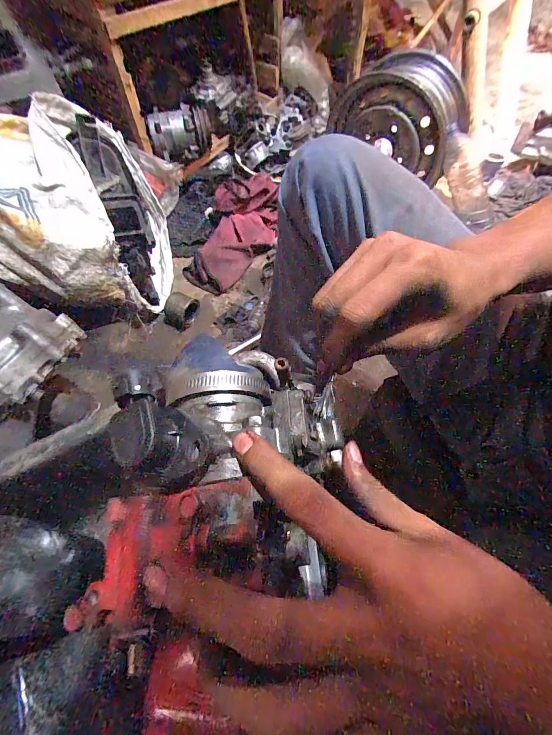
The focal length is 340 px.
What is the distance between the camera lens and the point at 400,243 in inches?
7.70

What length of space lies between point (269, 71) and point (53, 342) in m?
1.163

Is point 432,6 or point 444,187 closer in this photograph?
point 444,187

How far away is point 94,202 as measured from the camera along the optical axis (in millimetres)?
735

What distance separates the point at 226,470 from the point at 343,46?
1617mm

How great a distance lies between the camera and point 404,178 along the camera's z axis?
39.8 cm

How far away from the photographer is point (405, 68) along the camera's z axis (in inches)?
30.94

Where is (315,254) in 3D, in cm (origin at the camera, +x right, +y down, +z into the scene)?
(5.3, -15.3, 45.5)

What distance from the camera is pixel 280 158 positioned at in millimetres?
1113

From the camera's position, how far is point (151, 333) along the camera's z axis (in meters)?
0.836

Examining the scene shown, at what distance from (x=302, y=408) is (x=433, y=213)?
33.4 cm

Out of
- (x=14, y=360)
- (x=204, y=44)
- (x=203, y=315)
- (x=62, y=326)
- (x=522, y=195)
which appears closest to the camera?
(x=14, y=360)

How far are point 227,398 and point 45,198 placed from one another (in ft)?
2.477

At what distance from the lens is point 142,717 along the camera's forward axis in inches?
10.00

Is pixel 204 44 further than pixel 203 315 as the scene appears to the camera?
Yes

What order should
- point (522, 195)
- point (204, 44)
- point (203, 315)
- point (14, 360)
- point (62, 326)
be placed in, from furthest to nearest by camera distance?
1. point (522, 195)
2. point (204, 44)
3. point (203, 315)
4. point (62, 326)
5. point (14, 360)

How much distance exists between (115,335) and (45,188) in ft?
1.081

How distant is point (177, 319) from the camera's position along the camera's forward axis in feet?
2.758

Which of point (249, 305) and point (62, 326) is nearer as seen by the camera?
point (62, 326)

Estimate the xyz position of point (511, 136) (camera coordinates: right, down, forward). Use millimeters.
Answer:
(1008, -989, 1437)

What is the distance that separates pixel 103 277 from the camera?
2.413 feet

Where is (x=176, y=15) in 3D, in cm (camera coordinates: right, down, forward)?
(-25.2, -89.1, 84.9)

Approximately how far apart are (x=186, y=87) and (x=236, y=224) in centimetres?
42.4
